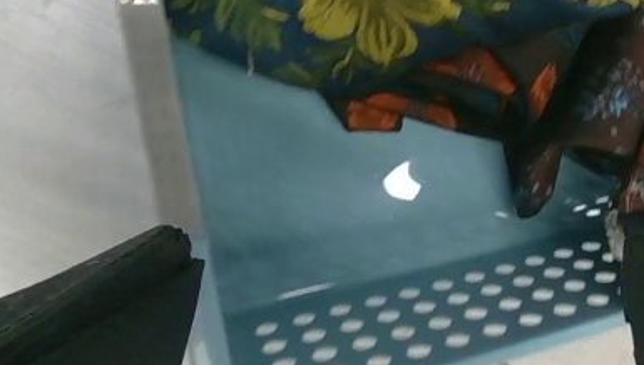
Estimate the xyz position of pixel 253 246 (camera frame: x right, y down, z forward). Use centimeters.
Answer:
(-2.6, 2.6, 30.1)

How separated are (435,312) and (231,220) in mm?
89

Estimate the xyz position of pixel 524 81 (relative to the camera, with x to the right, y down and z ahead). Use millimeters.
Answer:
(71, -35, 244)

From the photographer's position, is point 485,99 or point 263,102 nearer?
point 485,99

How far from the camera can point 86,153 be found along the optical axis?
28.2 cm

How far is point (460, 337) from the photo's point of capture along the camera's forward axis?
0.257 meters

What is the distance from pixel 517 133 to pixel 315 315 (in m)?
0.107

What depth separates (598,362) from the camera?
35.6cm

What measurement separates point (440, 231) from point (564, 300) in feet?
0.223

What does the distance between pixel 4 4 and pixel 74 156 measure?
2.27 inches

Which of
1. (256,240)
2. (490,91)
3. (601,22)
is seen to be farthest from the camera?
(256,240)

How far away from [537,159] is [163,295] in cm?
17.9

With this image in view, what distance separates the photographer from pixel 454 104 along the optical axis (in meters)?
0.281

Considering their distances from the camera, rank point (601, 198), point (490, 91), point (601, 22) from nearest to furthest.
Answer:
point (490, 91)
point (601, 22)
point (601, 198)

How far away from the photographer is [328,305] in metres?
0.297

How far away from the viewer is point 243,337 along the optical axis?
0.916ft

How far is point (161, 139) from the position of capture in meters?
0.206

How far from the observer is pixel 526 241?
1.078ft

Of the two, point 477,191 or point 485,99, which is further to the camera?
point 477,191

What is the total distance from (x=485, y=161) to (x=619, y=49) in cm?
8.0

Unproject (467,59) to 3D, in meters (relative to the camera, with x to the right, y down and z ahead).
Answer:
(0.050, -0.042, 0.240)

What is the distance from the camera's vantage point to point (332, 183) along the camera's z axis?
12.00 inches

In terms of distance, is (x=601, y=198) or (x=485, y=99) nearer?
(x=485, y=99)
